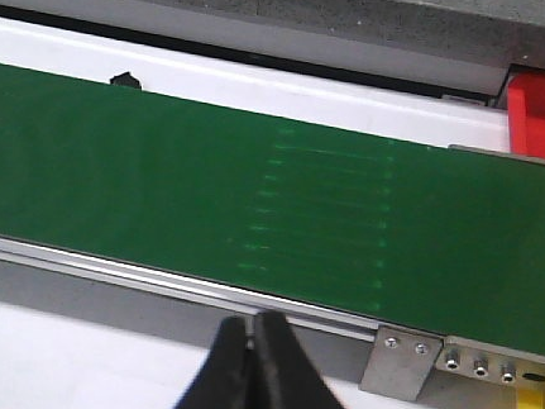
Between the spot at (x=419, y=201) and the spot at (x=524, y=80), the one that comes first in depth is the spot at (x=419, y=201).
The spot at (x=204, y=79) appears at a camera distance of 22.8 inches.
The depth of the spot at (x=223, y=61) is 23.6 inches.
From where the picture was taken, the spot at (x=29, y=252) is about 13.8 inches away.
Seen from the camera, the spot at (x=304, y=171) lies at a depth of 15.8 inches.
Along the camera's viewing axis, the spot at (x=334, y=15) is 20.9 inches out.
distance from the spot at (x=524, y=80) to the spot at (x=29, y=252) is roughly 16.7 inches
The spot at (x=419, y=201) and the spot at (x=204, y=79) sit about 10.6 inches from each other.
